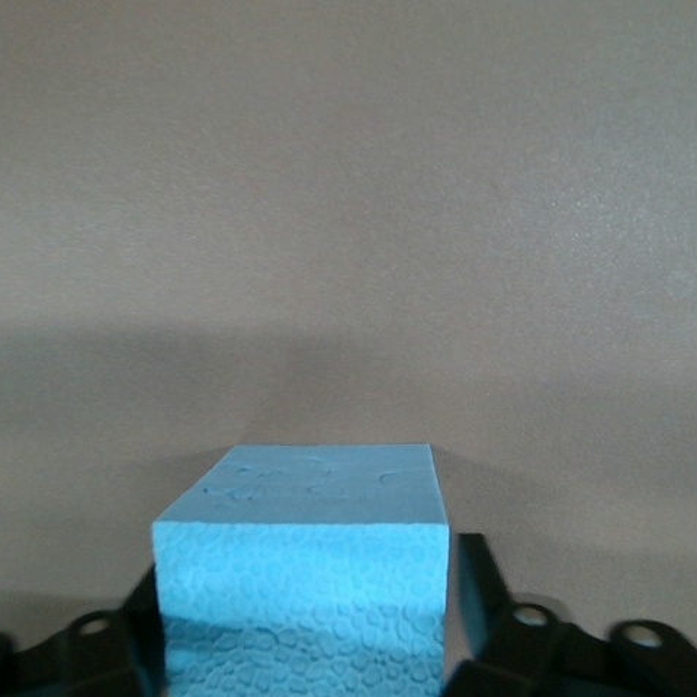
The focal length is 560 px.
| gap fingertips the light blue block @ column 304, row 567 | 0.055 m. |
